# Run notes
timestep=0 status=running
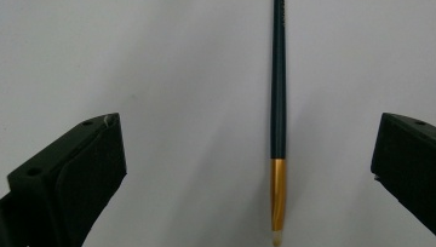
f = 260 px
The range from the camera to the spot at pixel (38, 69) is 16 centimeters.
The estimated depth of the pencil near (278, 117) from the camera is 14 centimeters.
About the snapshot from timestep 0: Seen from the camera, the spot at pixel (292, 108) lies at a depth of 14 centimeters.
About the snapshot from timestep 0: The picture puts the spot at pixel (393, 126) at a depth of 7 centimeters.
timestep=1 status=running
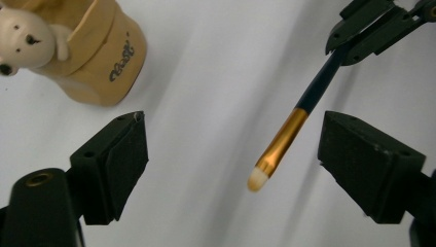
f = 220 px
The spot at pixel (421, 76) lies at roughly 18 centimeters from the camera.
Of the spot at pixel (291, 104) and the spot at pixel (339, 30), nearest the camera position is the spot at pixel (339, 30).
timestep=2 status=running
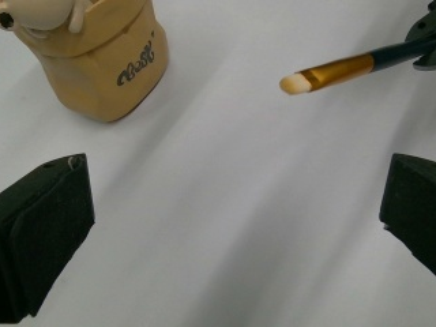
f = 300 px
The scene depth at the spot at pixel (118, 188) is 19 centimeters.
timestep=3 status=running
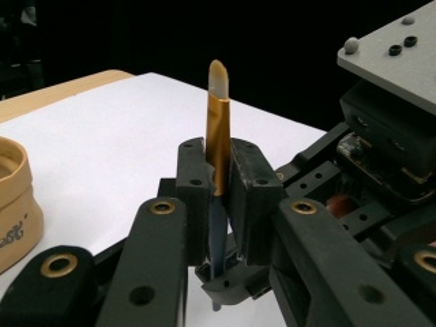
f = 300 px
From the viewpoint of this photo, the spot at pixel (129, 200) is 29 centimeters away.
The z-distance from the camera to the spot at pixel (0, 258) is 19 centimeters.
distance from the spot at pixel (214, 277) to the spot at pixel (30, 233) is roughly 15 centimeters
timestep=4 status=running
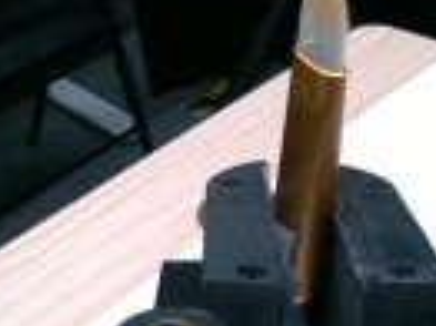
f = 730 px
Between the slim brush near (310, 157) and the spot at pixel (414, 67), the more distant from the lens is the spot at pixel (414, 67).
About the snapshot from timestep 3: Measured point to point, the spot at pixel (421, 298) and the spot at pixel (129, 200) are 26 centimeters apart.
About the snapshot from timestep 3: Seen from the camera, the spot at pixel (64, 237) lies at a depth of 24 centimeters.
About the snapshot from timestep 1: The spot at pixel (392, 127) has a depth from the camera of 18 centimeters.
